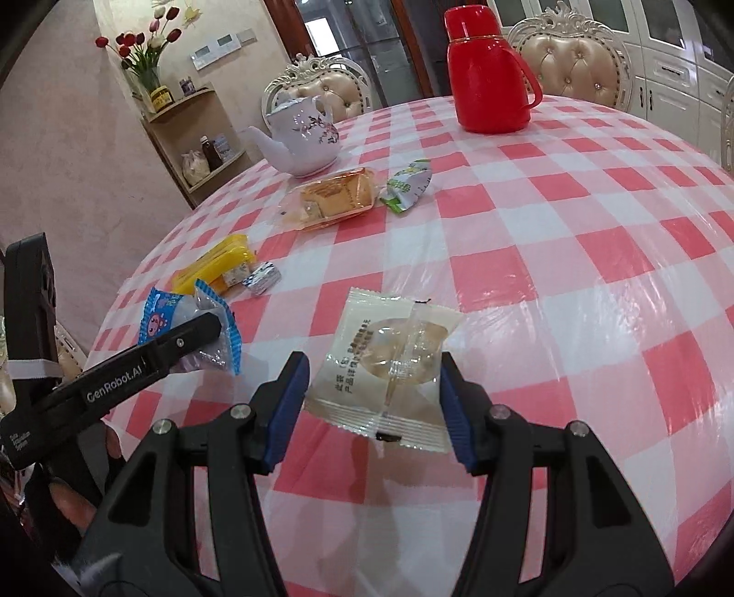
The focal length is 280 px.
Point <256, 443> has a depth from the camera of 0.067 metres.
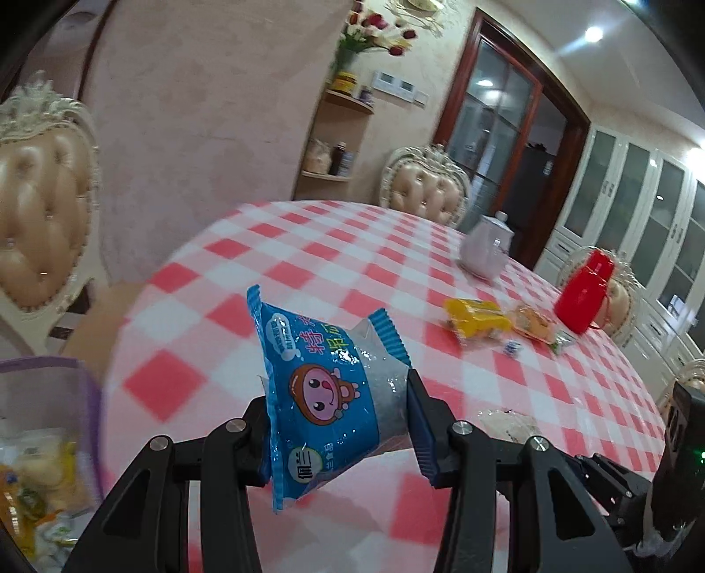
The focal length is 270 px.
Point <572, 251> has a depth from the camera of 1.661 metres.
